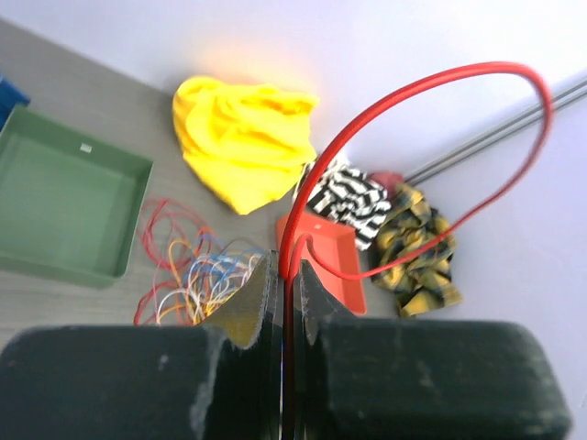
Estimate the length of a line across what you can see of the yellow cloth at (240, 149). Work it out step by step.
Physical size ≈ 21.7 cm
Edge pixels: (233, 208), (249, 86)
Size in pixels = √((249 − 233)² + (208 − 86)²) = 123 px
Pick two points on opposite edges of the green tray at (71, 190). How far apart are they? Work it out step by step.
Physical size ≈ 20.3 cm
Edge pixels: (44, 276), (80, 133)
Size in pixels = √((80 − 44)² + (276 − 133)²) = 147 px
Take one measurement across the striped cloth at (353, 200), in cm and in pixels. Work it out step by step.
Physical size ≈ 12.3 cm
Edge pixels: (337, 222), (369, 181)
Size in pixels = √((369 − 337)² + (222 − 181)²) = 52 px
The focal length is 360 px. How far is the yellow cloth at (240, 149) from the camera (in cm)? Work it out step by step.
Distance = focal length × physical size ÷ size in pixels = 360 × 21.7 ÷ 123 = 63.5 cm
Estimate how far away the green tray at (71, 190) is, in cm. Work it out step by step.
Distance = focal length × physical size ÷ size in pixels = 360 × 20.3 ÷ 147 = 49.7 cm
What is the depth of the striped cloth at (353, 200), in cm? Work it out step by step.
Distance = focal length × physical size ÷ size in pixels = 360 × 12.3 ÷ 52 = 85.2 cm
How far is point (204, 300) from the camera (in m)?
0.59
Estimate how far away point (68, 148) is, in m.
0.53
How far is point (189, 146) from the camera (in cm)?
65.8
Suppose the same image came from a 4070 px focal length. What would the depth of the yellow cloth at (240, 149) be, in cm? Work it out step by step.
Distance = focal length × physical size ÷ size in pixels = 4070 × 21.7 ÷ 123 = 718.0 cm
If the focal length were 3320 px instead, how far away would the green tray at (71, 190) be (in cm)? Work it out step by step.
Distance = focal length × physical size ÷ size in pixels = 3320 × 20.3 ÷ 147 = 458.5 cm
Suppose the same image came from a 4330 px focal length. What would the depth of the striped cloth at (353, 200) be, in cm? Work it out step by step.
Distance = focal length × physical size ÷ size in pixels = 4330 × 12.3 ÷ 52 = 1024.2 cm
